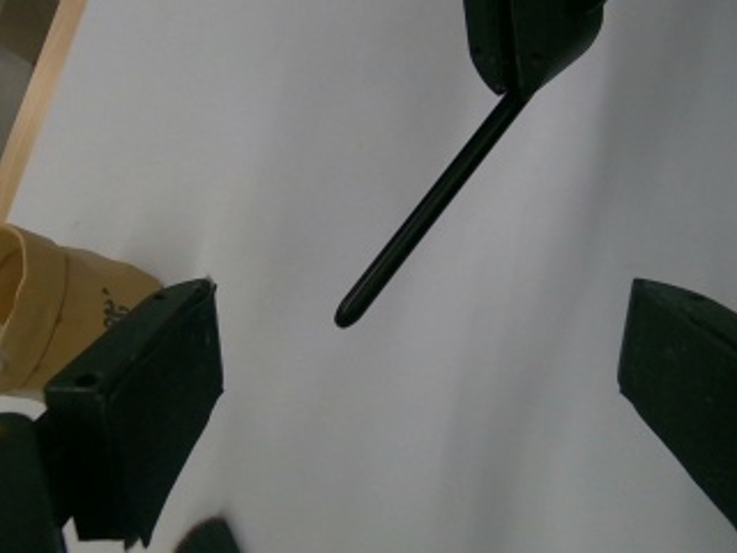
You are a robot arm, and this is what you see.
Query: Given point (261,459) and point (61,146), return the one farther from the camera. Reply in plain English.
Result: Point (61,146) is more distant.
Query: Point (360,388) vs point (484,438), which is nearer the lens? Reply in plain English.
Result: Point (484,438), I think.
Query: Say how far point (270,247) is from point (261,459). Reply in plain English.
Result: Roughly 10.1 centimetres in a straight line.
Query: How far does point (365,63) lie from the point of view of this shot? Reply in plain English.
Result: Maybe 25.6 centimetres.
Query: What distance separates point (438,26) from the camera? Reply in plain English.
Result: 24.0 centimetres or so.
Query: Checking: how far is point (61,146) from point (484,438)? Reply in plain English.
Result: About 37.1 centimetres apart.
